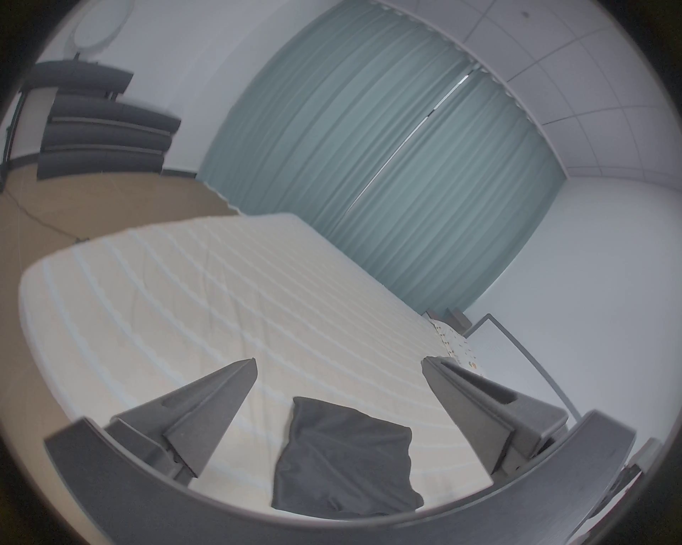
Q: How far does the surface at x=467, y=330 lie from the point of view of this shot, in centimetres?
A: 159.7 centimetres
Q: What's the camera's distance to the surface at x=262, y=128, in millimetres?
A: 1381 millimetres
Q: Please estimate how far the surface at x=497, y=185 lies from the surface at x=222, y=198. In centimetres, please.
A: 277.3 centimetres
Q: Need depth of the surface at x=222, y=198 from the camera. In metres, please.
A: 1.640 metres
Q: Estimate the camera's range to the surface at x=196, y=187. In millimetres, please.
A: 1420 millimetres
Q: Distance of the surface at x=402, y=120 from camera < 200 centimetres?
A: yes
